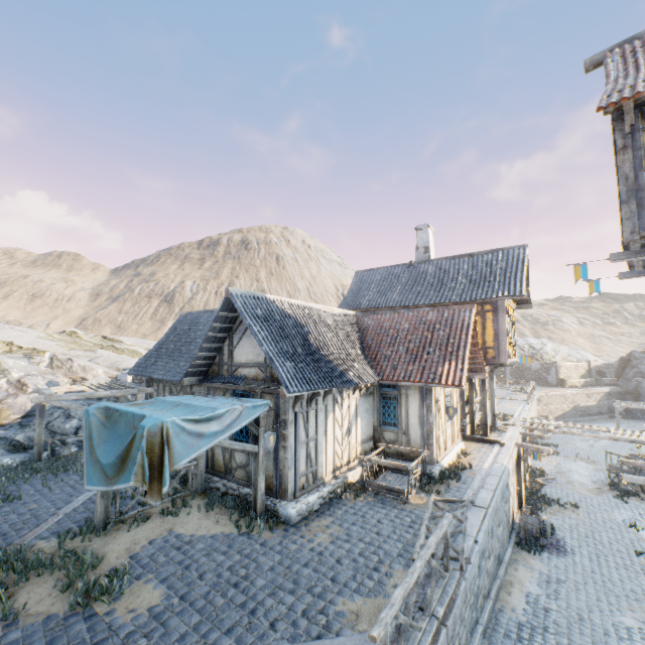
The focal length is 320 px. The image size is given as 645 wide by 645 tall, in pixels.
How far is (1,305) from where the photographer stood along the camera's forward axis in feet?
241

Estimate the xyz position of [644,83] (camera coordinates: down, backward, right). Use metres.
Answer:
(-5.18, -6.98, 6.97)

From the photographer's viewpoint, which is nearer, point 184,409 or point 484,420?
point 184,409

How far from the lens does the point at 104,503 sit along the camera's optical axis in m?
8.13

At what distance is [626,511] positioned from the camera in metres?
15.8

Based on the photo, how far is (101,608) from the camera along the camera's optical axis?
569 cm

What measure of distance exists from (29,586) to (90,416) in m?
3.25

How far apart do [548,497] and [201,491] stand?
55.9 feet

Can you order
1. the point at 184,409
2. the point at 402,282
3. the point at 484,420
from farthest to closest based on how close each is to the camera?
the point at 402,282, the point at 484,420, the point at 184,409

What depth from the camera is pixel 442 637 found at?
5129mm

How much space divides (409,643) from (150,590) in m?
4.75

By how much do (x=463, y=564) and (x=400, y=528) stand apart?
1991 mm

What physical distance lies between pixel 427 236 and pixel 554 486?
53.9 feet

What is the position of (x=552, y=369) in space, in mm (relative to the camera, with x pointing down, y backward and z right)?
(5912, -40688, 29053)

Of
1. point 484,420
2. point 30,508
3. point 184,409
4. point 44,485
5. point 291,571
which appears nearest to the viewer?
point 291,571

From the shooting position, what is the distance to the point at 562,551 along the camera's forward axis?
12.6 m

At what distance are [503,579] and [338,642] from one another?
27.1 feet

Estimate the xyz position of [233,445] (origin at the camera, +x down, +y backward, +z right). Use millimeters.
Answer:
(3116, -8141, -2251)

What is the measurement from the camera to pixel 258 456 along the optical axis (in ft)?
28.8

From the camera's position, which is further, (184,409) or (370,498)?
(370,498)

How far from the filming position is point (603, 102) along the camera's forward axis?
7289 mm

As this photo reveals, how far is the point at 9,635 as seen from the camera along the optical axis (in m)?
5.16

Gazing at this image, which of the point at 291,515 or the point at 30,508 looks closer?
the point at 291,515
